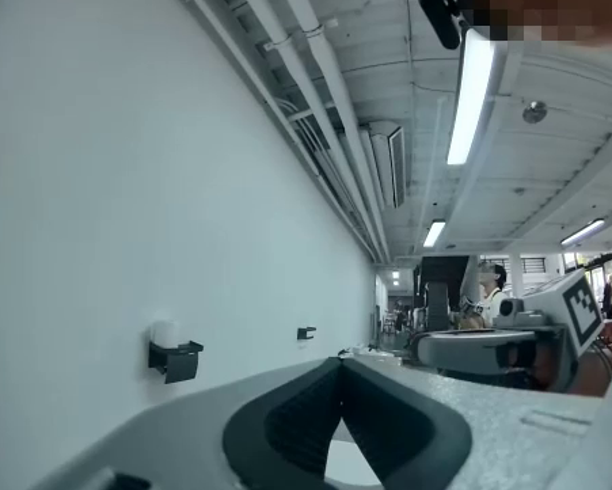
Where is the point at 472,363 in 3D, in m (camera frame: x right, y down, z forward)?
(0.116, 0.084, 0.102)

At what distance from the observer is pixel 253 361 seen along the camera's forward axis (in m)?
1.068

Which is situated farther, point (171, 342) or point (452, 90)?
point (452, 90)

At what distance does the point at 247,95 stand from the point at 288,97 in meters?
0.557

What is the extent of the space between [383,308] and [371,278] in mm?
658

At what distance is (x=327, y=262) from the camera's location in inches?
84.81

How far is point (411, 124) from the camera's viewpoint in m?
1.514

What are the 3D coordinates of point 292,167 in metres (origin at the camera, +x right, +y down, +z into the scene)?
(-0.113, -0.603, 1.571)

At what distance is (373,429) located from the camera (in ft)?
0.211

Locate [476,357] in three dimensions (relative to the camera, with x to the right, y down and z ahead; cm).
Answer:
(11.8, 7.9, 10.1)

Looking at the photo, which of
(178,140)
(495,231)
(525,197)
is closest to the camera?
(178,140)

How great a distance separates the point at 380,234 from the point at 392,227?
607 millimetres

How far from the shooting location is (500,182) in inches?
70.69

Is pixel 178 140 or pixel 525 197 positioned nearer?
pixel 178 140

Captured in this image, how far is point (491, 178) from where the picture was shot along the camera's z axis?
1788mm

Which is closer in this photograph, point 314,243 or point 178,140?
point 178,140

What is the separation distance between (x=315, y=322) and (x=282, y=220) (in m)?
1.008

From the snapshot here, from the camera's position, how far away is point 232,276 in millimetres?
1009

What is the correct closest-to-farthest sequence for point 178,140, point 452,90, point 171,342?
point 171,342 → point 178,140 → point 452,90

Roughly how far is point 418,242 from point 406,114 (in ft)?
8.435

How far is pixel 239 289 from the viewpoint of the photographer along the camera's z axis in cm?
104.4

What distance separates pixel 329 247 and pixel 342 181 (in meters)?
0.716

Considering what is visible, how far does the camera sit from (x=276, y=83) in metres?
1.356
